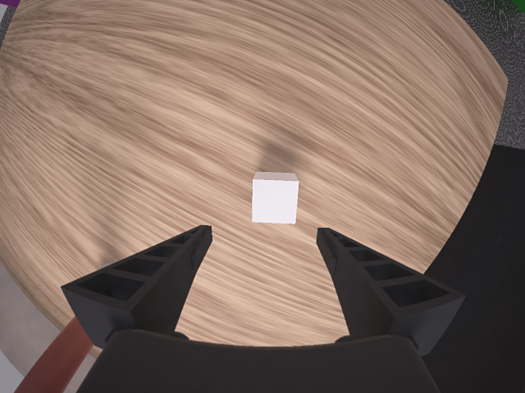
The spot at [304, 175]: nearer than 8cm to the end effector's fingertips? Answer yes or no. no
my fingertips and the cube, less than 3cm apart? Answer yes or no. no
where's the spot at [421, 174] from the tool tip, lateral vertical and depth
(Unit: cm) A rough figure will do. Positive means right and up and forward. (19, 2, 10)
Measured only along the gripper's pointing direction, how far away from the fingertips is the spot at [375, 202]? (Unit: cm) A rough figure will do. 10
